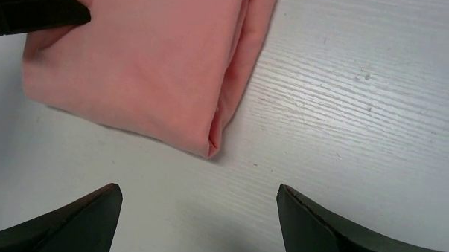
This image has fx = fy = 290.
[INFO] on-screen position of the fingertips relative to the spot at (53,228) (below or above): Above.
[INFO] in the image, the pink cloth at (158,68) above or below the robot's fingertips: Above.
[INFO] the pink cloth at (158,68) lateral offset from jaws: 36 mm left.
